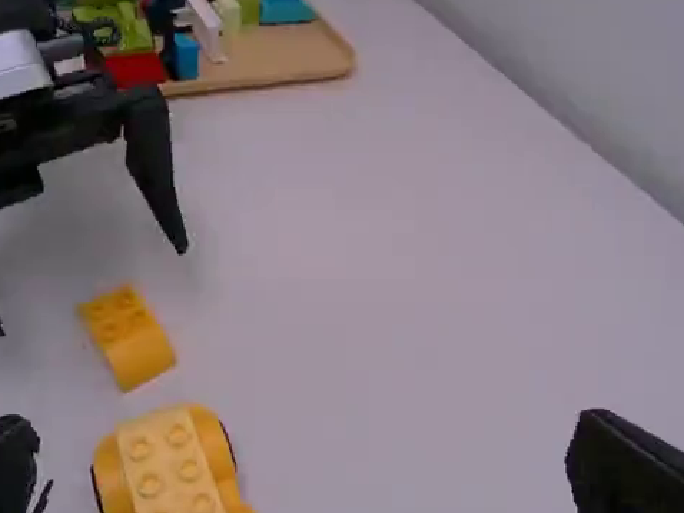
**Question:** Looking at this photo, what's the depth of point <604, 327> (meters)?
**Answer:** About 0.363 m from the camera.

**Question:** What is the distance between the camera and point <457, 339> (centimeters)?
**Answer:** I'd estimate 34.0 cm.

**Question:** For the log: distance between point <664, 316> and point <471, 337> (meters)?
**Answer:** Best guess: 0.137 m.

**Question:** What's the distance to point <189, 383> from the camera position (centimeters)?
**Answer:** About 29.5 cm from the camera.

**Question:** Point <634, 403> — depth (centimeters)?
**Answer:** About 32.6 cm.

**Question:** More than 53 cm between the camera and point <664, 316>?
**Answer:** nope

